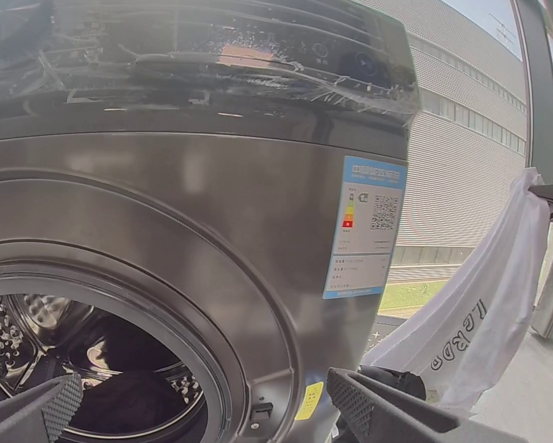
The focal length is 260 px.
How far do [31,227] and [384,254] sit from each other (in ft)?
0.864

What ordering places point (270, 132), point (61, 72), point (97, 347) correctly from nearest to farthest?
point (61, 72), point (270, 132), point (97, 347)

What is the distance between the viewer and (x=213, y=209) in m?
0.158

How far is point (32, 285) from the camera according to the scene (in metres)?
0.123

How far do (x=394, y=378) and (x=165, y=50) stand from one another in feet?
2.005

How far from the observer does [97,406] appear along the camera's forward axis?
304 mm

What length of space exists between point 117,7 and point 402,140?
0.683 feet

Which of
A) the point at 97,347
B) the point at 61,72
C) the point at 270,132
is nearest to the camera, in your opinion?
the point at 61,72

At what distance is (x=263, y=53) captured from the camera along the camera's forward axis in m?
0.138

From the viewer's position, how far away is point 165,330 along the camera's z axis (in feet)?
0.535

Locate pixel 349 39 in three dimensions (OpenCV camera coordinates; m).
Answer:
(0.055, -0.121, 0.162)

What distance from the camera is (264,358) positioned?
20.5 centimetres

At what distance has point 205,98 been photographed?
0.441 ft

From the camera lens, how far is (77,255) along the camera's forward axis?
134 mm

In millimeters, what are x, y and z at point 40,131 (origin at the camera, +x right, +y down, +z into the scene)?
(-127, -55, 104)

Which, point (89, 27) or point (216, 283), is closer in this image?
point (89, 27)

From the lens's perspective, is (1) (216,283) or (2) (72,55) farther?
(1) (216,283)

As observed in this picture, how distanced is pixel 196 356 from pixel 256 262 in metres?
0.088

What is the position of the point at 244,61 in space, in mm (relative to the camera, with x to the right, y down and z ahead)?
(-13, -88, 134)

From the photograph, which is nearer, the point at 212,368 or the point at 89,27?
the point at 89,27

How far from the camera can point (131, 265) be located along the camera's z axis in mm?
149

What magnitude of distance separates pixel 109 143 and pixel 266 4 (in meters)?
0.128

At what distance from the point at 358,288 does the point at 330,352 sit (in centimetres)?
6.6
